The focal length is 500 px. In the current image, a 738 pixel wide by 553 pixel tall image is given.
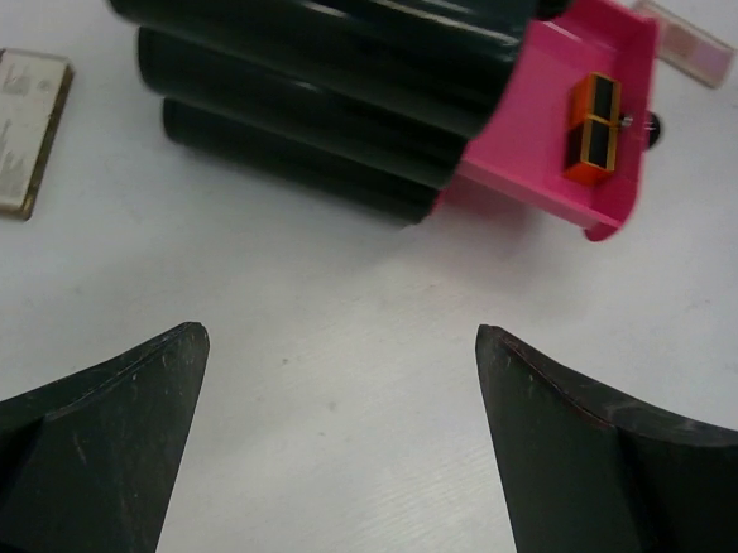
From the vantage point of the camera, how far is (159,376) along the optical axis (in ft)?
0.379

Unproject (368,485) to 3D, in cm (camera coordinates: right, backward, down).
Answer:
(-0.1, -32.8, 13.9)

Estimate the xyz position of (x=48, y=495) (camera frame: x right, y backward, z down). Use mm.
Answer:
(-49, -74, 34)

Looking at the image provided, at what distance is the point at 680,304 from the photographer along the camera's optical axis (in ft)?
1.311

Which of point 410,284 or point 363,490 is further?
point 410,284

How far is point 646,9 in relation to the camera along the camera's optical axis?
475 millimetres

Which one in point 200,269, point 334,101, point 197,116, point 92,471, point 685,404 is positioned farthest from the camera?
point 685,404

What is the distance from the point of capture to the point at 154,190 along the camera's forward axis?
36.1 cm

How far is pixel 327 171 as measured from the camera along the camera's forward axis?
0.338 meters

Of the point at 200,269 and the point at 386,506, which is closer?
the point at 386,506

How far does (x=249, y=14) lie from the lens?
0.737ft

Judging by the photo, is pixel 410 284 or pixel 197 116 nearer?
pixel 197 116

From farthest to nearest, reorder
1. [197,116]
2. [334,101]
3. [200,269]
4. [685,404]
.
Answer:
[685,404]
[200,269]
[197,116]
[334,101]

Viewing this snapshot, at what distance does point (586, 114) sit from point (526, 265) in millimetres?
117

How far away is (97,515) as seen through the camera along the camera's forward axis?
88 millimetres

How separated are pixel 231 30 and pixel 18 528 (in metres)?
0.224

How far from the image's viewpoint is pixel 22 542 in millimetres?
70

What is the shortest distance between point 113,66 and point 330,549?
1.280 feet

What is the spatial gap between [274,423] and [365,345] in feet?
0.268

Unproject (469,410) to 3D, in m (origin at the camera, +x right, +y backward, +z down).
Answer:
(0.071, -0.351, 0.095)

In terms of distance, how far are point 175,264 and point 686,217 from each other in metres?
0.416

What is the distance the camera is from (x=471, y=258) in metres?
0.384

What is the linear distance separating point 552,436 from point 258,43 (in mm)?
219
